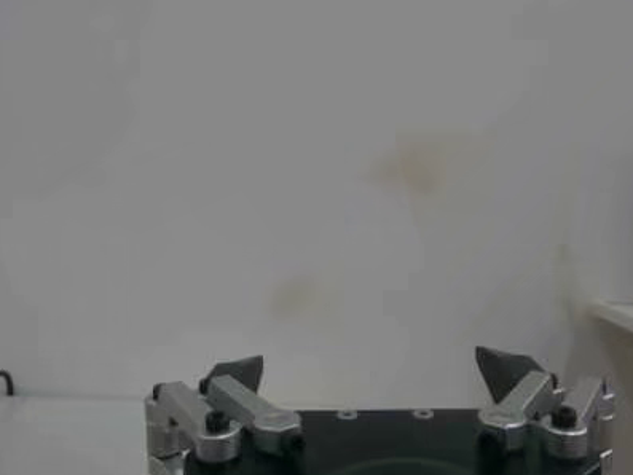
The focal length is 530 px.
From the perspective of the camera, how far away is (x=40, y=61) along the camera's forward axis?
2.220ft

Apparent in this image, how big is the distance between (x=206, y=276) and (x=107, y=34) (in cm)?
32.3

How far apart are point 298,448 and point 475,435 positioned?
0.171 ft

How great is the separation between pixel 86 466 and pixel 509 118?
61.3 cm

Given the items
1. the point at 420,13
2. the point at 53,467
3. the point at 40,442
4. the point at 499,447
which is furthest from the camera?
the point at 420,13

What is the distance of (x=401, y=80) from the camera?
64.9 cm

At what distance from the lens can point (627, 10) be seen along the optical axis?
2.083 feet

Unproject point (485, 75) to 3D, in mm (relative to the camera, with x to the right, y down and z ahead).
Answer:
(212, -202, 646)

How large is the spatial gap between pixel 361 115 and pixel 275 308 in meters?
0.267

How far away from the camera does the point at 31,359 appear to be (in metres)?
0.696

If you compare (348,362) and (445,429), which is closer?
(445,429)

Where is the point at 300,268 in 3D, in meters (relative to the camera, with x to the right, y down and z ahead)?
(-0.019, 0.040, 0.673)

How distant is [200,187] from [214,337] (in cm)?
19.2

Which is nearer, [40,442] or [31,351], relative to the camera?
[40,442]

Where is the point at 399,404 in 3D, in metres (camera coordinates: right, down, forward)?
(0.110, 0.219, 0.684)

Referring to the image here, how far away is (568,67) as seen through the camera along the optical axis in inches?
25.28

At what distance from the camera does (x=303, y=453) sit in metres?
0.148

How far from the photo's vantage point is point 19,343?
696mm

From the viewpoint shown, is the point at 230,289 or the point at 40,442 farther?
the point at 230,289

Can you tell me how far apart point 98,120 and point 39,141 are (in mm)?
88

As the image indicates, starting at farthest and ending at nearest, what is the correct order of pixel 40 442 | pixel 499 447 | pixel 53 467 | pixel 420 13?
pixel 420 13 > pixel 40 442 > pixel 53 467 > pixel 499 447

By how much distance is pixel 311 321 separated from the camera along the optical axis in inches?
26.68

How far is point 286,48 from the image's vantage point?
2.138ft
